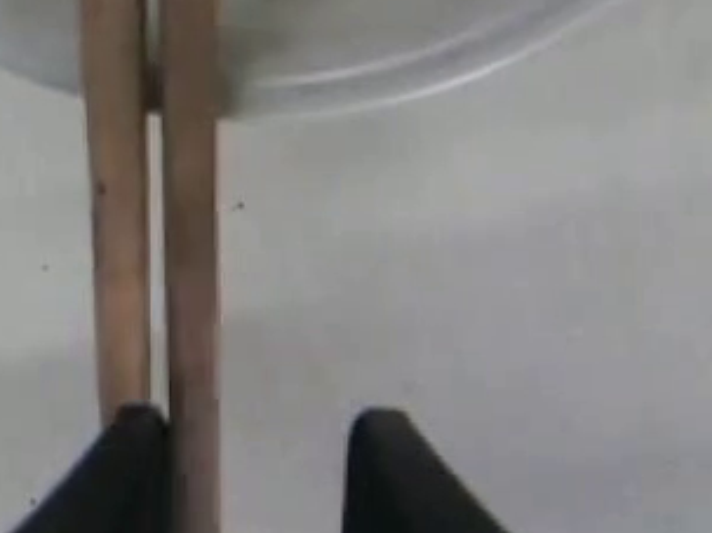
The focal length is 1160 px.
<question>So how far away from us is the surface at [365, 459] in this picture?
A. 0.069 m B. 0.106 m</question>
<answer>B</answer>
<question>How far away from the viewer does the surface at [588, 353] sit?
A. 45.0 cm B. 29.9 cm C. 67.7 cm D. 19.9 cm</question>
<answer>D</answer>
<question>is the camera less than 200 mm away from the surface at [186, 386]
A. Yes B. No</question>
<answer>A</answer>
